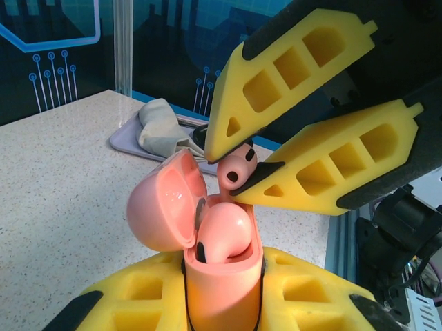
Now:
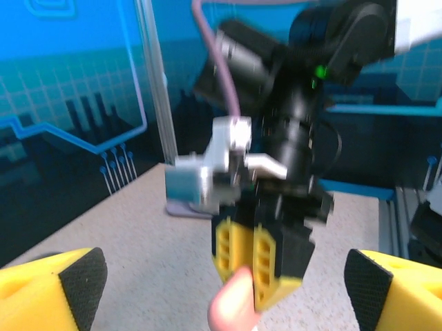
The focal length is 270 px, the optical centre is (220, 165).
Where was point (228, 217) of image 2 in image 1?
moved
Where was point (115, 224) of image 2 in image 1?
[41, 147]
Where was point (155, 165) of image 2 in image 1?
[103, 92]
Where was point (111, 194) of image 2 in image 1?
[41, 111]
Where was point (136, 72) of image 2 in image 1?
out of view
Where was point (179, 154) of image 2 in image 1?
[133, 84]
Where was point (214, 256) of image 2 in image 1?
moved
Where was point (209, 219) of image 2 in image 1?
[159, 162]
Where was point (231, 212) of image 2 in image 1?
moved
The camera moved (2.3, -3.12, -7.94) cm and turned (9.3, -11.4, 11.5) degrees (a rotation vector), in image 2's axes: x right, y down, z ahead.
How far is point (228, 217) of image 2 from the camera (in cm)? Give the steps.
Match in image 1: it moved, so can't triangulate
Depth ≈ 22.4 cm
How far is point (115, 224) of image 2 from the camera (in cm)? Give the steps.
Match in image 1: (41, 147)
Lens distortion: small
Without the rotation = (41, 147) rotated by (-9.3, 11.4, -11.5) degrees = (113, 218)
Disparity in y = 218 - 224 = -6 px, too small to triangulate
Depth ≈ 67.6 cm
